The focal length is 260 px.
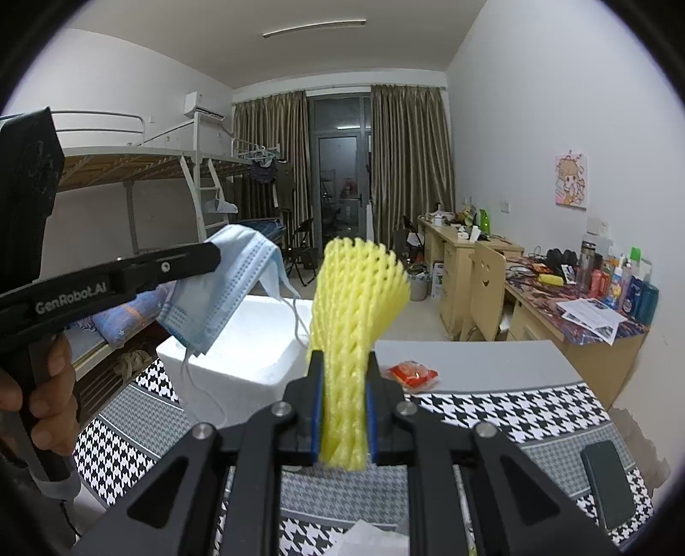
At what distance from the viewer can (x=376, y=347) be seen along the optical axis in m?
0.543

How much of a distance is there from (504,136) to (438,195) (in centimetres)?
179.5

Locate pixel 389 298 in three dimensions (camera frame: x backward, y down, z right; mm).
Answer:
(-126, 4, 23)

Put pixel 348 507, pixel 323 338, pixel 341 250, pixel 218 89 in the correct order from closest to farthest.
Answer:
1. pixel 323 338
2. pixel 341 250
3. pixel 348 507
4. pixel 218 89

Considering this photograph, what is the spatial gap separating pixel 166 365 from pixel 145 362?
5.270 ft

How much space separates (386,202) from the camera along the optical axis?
11.582 ft

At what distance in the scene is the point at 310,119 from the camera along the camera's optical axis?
132.15 inches

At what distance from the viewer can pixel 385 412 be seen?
7.6cm

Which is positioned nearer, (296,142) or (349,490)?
(349,490)

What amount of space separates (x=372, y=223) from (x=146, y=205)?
298.2 cm

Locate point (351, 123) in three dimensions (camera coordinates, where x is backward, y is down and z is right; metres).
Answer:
(-3.381, -2.529, 0.135)

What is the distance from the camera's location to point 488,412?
34.0 centimetres

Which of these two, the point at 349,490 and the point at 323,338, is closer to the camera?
the point at 323,338

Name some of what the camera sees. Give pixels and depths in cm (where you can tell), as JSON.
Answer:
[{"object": "red snack packet", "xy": [411, 374], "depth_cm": 41.5}, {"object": "phone", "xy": [606, 483]}, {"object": "yellow foam net sleeve", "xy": [355, 308]}, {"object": "desk", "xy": [471, 364], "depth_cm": 46.1}]

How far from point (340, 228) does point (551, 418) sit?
388.6 centimetres

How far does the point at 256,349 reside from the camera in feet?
1.331

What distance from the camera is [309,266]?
3543mm

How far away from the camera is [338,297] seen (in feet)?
0.404
